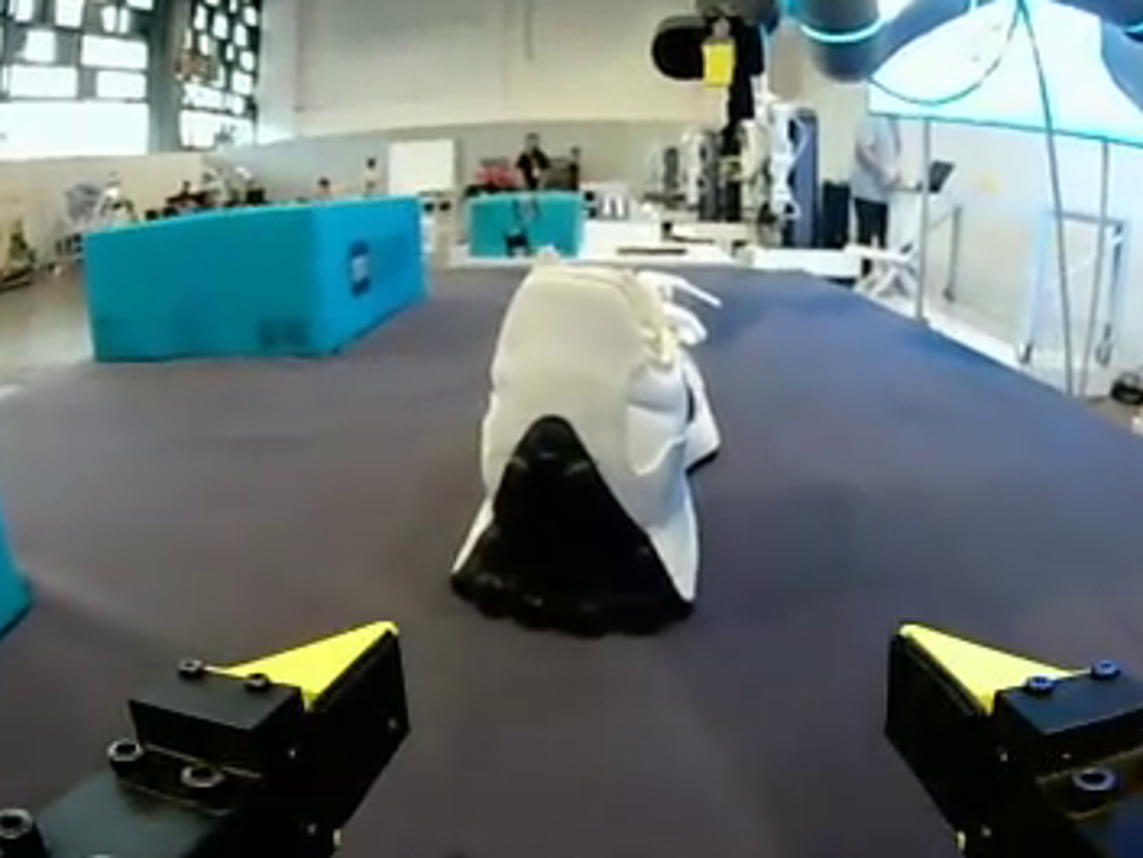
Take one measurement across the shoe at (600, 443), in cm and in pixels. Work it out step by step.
Real span ≈ 12.5 cm
Edge pixels: (565, 626), (634, 273)
Span in pixels = √((634 − 565)² + (626 − 273)²) = 360 px
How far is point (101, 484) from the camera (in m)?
0.302
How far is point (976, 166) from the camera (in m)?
3.728
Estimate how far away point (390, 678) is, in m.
0.102
